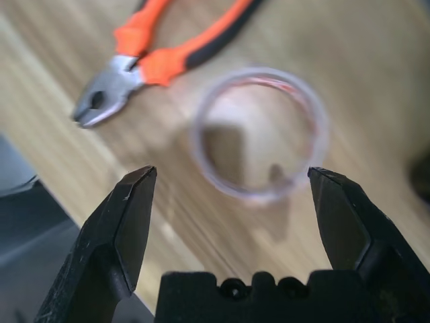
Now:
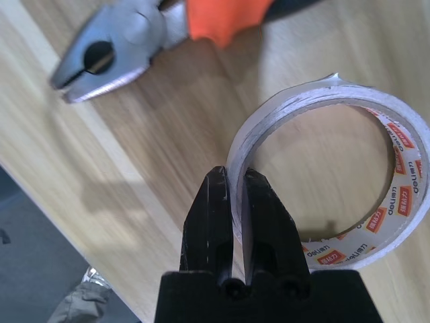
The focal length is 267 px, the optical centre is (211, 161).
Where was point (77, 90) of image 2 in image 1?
[86, 119]
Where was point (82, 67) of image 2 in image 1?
[88, 106]
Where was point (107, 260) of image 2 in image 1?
hidden
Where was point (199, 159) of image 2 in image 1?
[163, 156]
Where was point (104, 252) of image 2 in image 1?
hidden
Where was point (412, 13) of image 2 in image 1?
[271, 54]
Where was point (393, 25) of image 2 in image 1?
[262, 61]
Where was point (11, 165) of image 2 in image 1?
[45, 177]
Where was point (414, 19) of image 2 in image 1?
[273, 57]
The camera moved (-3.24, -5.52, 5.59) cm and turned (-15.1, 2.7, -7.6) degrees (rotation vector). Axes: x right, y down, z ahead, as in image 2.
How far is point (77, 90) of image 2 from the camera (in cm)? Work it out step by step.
Match in image 1: (86, 119)
Lens distortion: small
Without the rotation = (86, 119) rotated by (15.1, -2.7, 7.6) degrees = (70, 20)
Shift in y = 20 − 90 = -70 px
Pixels from centre = 20 − 161 = -141 px
Depth = (focal length × move down − pixels from centre × move ahead) ÷ shift = (267 × (-5.52) − (-141) × 5.59) ÷ (-70) = (-1473.84 − (-788.19)) ÷ (-70) = -685.65 ÷ (-70) = 9.8 cm
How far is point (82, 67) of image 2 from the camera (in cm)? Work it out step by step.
Match in image 1: (88, 106)
Lens distortion: small
Without the rotation = (88, 106) rotated by (15.1, -2.7, 7.6) degrees = (73, 4)
Shift in y = 4 − 67 = -63 px
Pixels from centre = 4 − 161 = -157 px
Depth = (focal length × move down − pixels from centre × move ahead) ÷ shift = (267 × (-5.52) − (-157) × 5.59) ÷ (-63) = (-1473.84 − (-877.63)) ÷ (-63) = -596.21 ÷ (-63) = 9.5 cm
